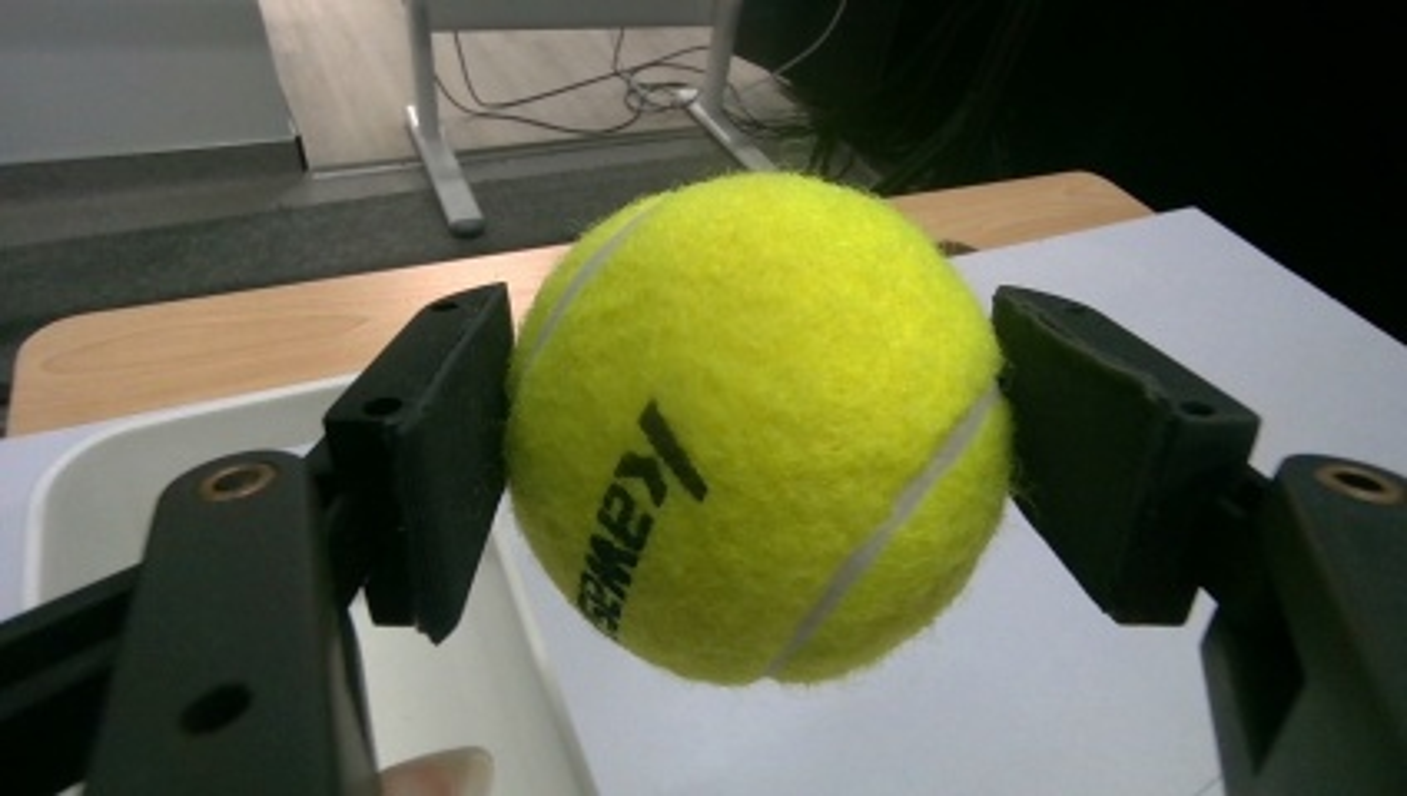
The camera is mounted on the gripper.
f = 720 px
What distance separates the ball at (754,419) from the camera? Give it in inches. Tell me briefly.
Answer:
The camera sees the ball at (754,419) at a depth of 2.4 inches.
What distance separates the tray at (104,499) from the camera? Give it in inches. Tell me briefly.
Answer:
The camera sees the tray at (104,499) at a depth of 7.2 inches.
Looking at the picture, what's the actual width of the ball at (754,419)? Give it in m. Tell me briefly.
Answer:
From the image, the width of the ball at (754,419) is estimated at 0.054 metres.
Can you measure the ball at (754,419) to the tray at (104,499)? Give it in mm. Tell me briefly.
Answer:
The real-world distance between the ball at (754,419) and the tray at (104,499) is approximately 201 millimetres.
